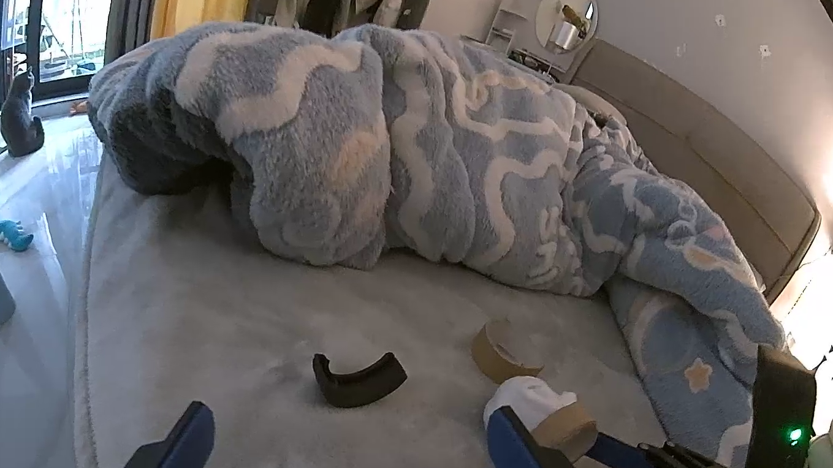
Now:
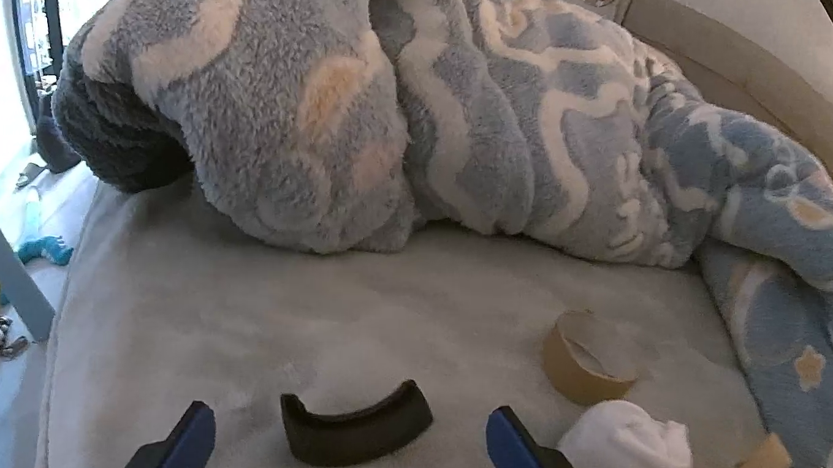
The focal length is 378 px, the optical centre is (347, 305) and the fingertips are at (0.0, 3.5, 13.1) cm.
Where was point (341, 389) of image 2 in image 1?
[343, 360]
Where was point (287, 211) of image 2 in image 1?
[306, 232]
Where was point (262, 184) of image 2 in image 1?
[296, 212]
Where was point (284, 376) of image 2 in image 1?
[301, 350]
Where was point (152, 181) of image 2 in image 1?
[171, 189]
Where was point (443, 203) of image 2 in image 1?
[407, 236]
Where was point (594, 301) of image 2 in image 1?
[513, 316]
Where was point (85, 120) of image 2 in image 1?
[151, 134]
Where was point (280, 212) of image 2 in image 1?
[300, 232]
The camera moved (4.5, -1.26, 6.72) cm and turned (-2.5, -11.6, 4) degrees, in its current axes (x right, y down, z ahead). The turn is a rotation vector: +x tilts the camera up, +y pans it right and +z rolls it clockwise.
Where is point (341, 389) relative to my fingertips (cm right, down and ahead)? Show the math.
In image 1: (343, 360)
Lens distortion: small
With the camera's turn undone = (343, 360) rotated by (2.5, 11.6, -4) degrees = (424, 342)
Disparity in x = 424 - 341 = 83 px
Pixels from centre = 424 - 347 = 77 px
Depth = (focal length · move right - pixels from centre · move ahead) / disparity = (378 · 4.5 - 77 · 6.72) / 83 = (1701 - 517.44) / 83 = 1183.56 / 83 = 14.3 cm
Right of the camera = (x - centre x) · depth / focal length = (341 - 347) · 14.3 / 378 = -0.2 cm
Down from the camera = (y - centre y) · depth / focal length = (389 - 305) · 14.3 / 378 = 3.2 cm
From the fingertips = (right, down, depth) - fingertips = (-0.2, 3.2, 14.3) - (0.0, 3.5, 13.1) = (-0.2, -0.3, 1.2) cm
If I closed now, would that point be between the fingertips? maybe
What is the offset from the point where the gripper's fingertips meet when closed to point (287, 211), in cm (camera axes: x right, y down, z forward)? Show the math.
In image 1: (306, 232)
Lens distortion: small
With the camera's turn undone = (306, 232) rotated by (2.5, 11.6, -4) degrees = (377, 215)
Disparity in x = 377 - 287 = 90 px
Pixels from centre = 377 - 347 = 30 px
Depth = (focal length · move right - pixels from centre · move ahead) / disparity = (378 · 4.5 - 30 · 6.72) / 90 = (1701 - 201.6) / 90 = 1499.4 / 90 = 16.7 cm
Right of the camera ≈ -2.7 cm
Down from the camera ≈ -4.3 cm
From the fingertips = (right, down, depth) - fingertips = (-2.7, -4.3, 16.7) - (0.0, 3.5, 13.1) = (-2.7, -7.8, 3.6) cm
If I closed now, would that point be between the fingertips? no
